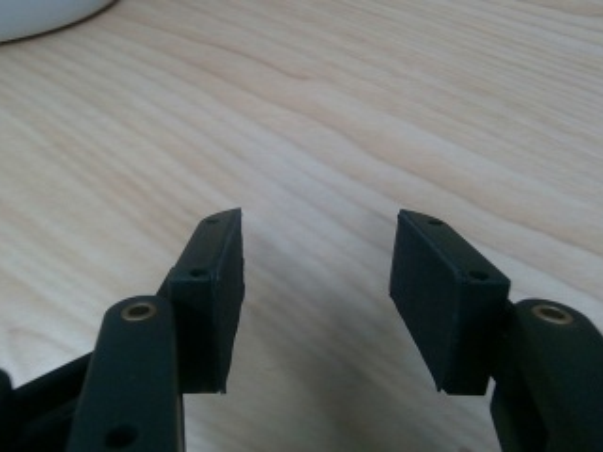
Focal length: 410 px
Depth of the spot at pixel <78, 179> from the viewer? Reply in plain English.

The spot at pixel <78, 179> has a depth from the camera of 0.14 meters.

closer one? the spot at pixel <102, 338> / the spot at pixel <507, 32>
Reply in plain English.

In the depth comparison of the spot at pixel <102, 338> and the spot at pixel <507, 32>, the closer one is the spot at pixel <102, 338>.

the depth at the spot at pixel <566, 377>? Reply in plain English.

The camera sees the spot at pixel <566, 377> at a depth of 0.06 meters.

